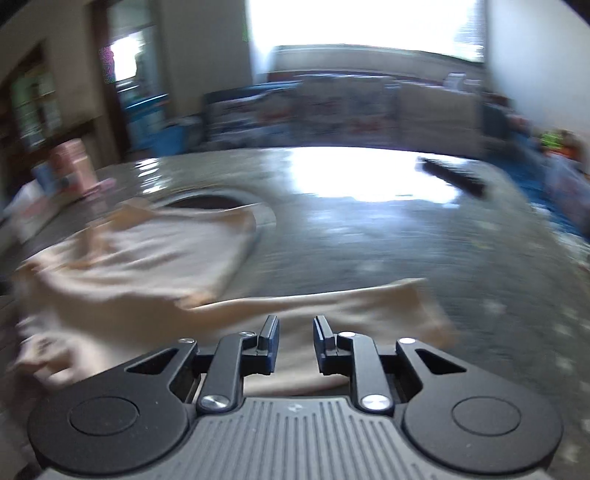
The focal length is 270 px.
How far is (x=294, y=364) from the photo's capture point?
7.70 inches

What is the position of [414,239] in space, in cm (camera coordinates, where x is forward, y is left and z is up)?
(30.7, -14.3, 2.0)

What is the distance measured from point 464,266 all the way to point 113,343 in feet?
1.23

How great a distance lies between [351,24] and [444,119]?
1.46 meters

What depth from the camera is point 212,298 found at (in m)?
0.25

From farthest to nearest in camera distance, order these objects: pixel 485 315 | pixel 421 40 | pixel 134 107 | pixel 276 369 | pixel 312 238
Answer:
pixel 134 107 > pixel 421 40 > pixel 312 238 > pixel 485 315 > pixel 276 369

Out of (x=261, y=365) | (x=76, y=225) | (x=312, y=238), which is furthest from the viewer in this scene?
(x=76, y=225)

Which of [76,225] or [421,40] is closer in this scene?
[76,225]

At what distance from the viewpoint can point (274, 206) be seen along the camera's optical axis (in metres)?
0.38

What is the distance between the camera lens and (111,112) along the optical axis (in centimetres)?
202.5

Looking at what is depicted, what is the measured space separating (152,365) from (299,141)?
5.877ft

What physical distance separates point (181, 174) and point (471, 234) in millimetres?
537

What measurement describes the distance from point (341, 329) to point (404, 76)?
8.307 feet

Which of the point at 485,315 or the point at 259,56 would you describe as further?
the point at 259,56

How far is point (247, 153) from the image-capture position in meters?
0.57

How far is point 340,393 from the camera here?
6.99 inches

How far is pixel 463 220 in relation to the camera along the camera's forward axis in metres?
0.33

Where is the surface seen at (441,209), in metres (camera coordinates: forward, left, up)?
(0.356, -0.213, 0.069)

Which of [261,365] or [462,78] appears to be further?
[462,78]

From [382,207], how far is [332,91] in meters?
1.52

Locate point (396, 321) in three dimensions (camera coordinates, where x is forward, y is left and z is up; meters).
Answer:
(0.221, -0.087, -0.056)

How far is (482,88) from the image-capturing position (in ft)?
4.56

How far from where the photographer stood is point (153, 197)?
1.482 ft
